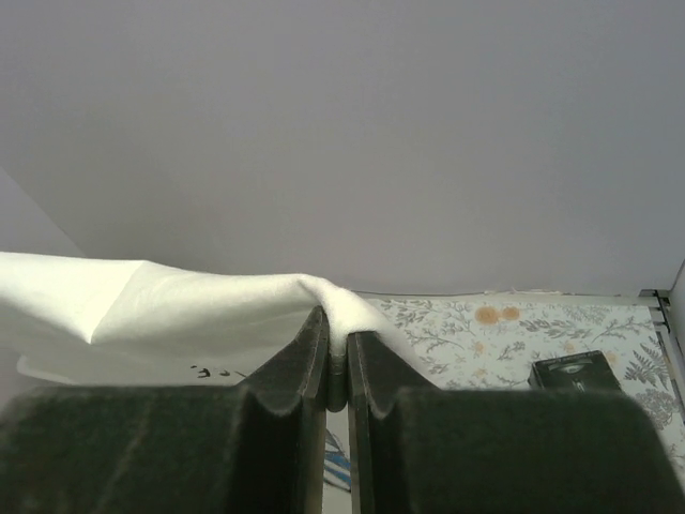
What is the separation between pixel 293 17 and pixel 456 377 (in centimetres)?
56.6

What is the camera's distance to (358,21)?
49.4 cm

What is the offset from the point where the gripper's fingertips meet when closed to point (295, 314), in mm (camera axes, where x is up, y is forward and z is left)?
(0, 7, 16)

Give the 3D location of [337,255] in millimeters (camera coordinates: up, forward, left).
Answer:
(12, 807, 10)

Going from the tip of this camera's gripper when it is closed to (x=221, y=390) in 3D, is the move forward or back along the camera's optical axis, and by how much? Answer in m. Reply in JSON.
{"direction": "back", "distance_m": 0.115}

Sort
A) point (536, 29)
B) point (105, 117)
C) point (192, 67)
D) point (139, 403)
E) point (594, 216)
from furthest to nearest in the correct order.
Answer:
point (105, 117) > point (594, 216) > point (192, 67) > point (536, 29) > point (139, 403)

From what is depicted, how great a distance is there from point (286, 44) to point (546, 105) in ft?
1.102

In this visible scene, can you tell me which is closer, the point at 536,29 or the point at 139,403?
the point at 139,403

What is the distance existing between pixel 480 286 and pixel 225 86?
21.79 inches

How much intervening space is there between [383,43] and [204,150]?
0.340 metres

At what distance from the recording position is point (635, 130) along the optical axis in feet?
1.695

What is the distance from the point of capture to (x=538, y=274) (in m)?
0.734

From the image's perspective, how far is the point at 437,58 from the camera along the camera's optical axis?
0.506m

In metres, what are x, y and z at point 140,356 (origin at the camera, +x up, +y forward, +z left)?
(-0.051, 0.225, 0.109)

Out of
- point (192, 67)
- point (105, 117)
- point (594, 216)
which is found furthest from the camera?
point (105, 117)

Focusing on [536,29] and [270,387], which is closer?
[270,387]

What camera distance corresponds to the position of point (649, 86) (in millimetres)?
477

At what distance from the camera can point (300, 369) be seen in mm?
88

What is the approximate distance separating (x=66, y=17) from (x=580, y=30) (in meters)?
0.648

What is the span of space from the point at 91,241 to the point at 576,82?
0.982m

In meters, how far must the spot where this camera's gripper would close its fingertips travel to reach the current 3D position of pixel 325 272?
0.704

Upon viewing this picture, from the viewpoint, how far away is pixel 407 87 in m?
0.541

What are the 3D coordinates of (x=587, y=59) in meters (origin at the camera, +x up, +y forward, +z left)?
(0.229, 0.471, -0.277)

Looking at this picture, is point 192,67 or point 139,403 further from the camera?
point 192,67

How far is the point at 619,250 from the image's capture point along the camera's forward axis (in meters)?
0.658

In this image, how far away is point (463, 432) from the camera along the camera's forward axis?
0.032 m

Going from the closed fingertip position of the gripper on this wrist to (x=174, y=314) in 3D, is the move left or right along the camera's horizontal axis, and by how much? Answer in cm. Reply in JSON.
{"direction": "left", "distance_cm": 7.4}
